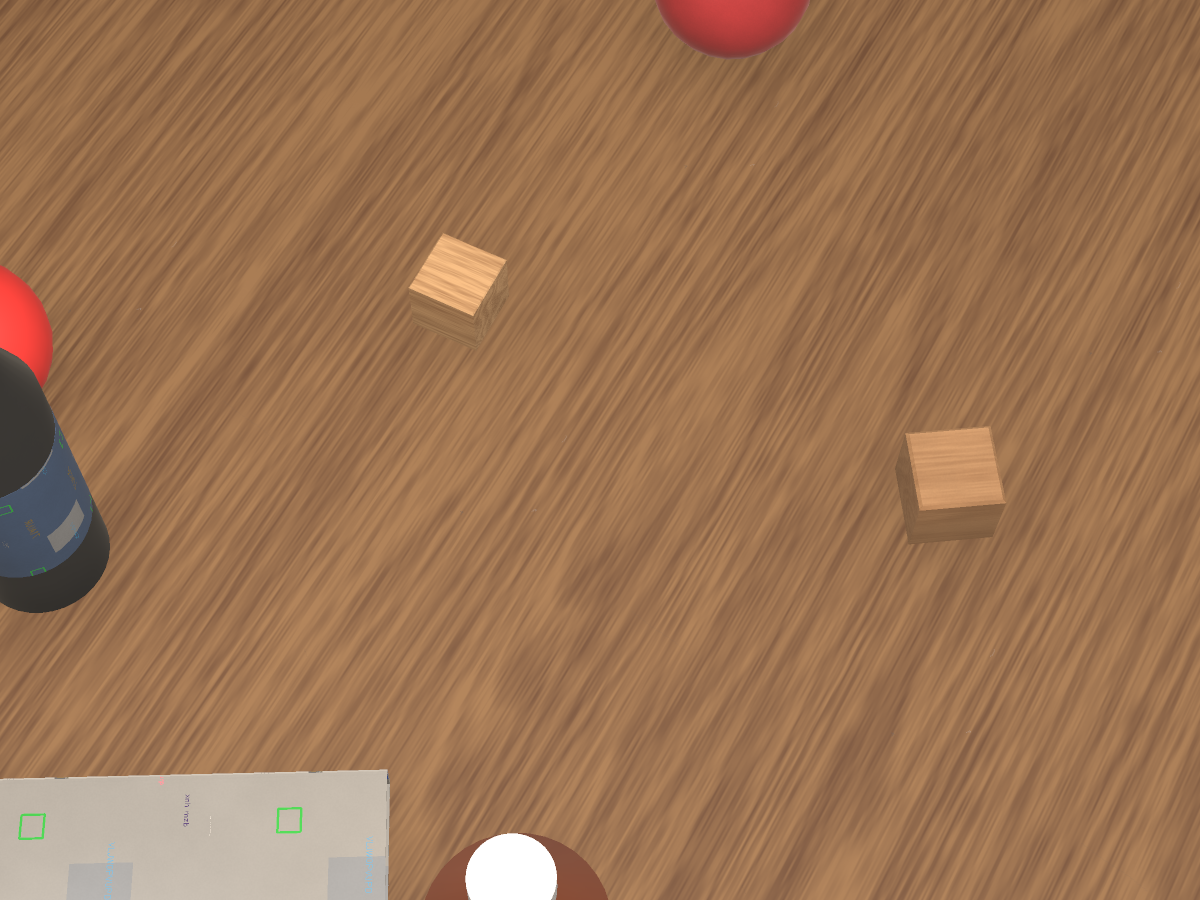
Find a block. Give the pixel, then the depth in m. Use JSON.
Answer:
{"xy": [950, 485], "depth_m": 0.957}

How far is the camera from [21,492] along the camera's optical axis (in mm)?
871

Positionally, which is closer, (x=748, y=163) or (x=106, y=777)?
(x=106, y=777)

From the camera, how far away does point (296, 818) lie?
2.983ft

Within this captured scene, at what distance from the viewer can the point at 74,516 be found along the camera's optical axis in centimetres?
92.2

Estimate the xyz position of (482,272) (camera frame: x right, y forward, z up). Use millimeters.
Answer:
(-55, 1011, 83)

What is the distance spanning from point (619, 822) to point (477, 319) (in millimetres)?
246

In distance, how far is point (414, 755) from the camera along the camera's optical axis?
3.080ft

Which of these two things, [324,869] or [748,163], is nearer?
[324,869]

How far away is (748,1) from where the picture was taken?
3.450ft

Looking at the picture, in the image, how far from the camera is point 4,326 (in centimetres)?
95.8

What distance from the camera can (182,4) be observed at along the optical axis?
3.685ft

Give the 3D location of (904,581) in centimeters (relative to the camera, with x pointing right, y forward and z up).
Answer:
(13.8, 97.8, -6.0)

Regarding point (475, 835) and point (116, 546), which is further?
point (116, 546)

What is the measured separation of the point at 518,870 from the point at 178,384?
1.302ft

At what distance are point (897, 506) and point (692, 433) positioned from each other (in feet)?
0.33

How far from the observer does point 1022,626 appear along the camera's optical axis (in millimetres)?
968

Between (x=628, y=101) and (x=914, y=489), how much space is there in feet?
0.89
